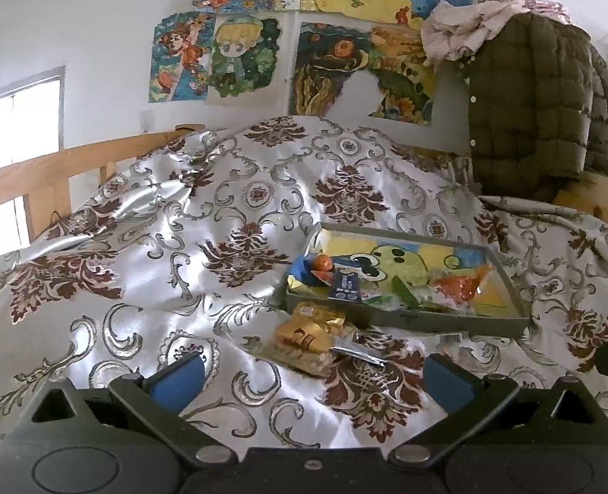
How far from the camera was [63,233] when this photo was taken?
47.3 cm

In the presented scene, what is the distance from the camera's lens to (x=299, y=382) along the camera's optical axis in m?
0.319

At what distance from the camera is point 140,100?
1.160 meters

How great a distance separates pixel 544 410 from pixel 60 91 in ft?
5.760

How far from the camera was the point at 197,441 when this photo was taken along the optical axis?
6.0cm

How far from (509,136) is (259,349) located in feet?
2.896

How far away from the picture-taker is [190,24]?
1053 millimetres

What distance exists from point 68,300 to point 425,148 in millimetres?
1224

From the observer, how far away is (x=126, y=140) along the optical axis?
2.447 ft

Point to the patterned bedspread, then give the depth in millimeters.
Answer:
(138, 289), 375 millimeters

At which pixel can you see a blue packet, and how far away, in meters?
(346, 285), 0.469 meters

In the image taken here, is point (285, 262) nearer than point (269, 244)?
Yes

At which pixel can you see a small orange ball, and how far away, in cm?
[322,261], 55.0 cm

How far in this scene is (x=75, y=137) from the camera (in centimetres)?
120.6

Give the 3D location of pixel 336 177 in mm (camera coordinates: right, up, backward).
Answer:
(74, 162, -774)

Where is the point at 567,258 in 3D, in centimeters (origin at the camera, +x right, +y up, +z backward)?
(52.5, -1.1, -52.7)

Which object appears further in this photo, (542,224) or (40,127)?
(40,127)

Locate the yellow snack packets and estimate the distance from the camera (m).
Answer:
[310, 336], 0.342 m

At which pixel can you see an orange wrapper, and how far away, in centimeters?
(457,286), 43.4 centimeters

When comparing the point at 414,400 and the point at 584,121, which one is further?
the point at 584,121

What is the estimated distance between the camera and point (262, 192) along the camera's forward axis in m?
0.703

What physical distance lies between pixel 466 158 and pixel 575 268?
653mm
